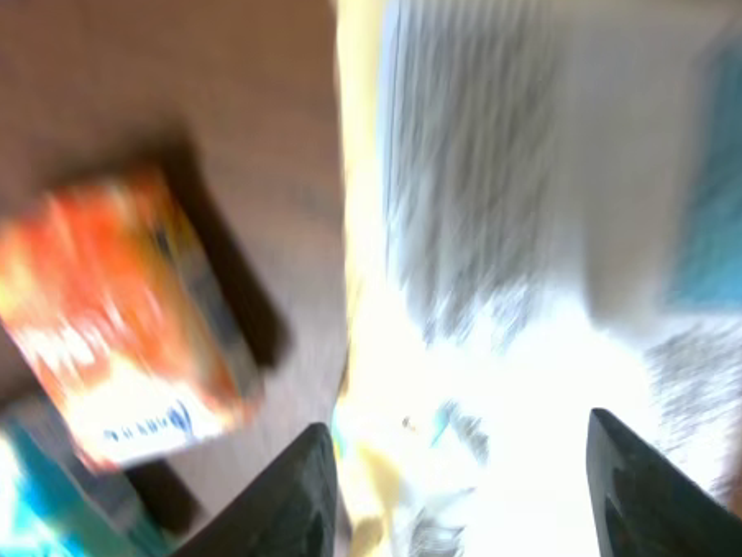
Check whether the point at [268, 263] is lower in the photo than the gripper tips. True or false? false
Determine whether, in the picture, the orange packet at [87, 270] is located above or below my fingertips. above
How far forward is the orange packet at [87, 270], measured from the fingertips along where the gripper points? around 4.8 cm
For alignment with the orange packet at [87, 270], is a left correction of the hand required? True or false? true
